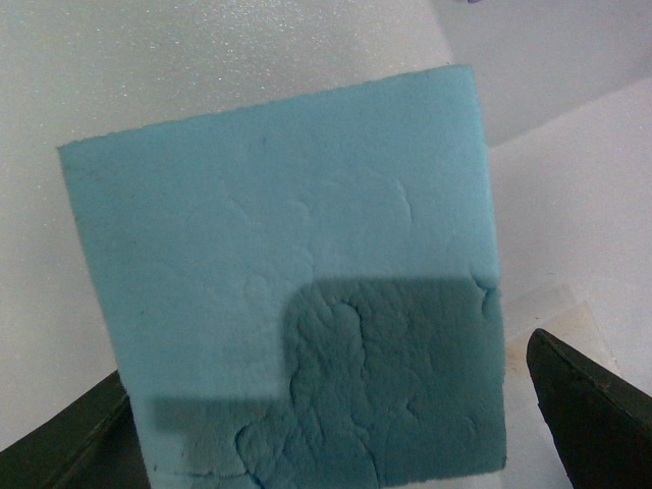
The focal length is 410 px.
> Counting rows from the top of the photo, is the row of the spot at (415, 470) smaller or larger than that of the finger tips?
larger
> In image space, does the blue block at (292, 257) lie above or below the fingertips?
above
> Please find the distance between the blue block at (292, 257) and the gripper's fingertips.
4.6 cm
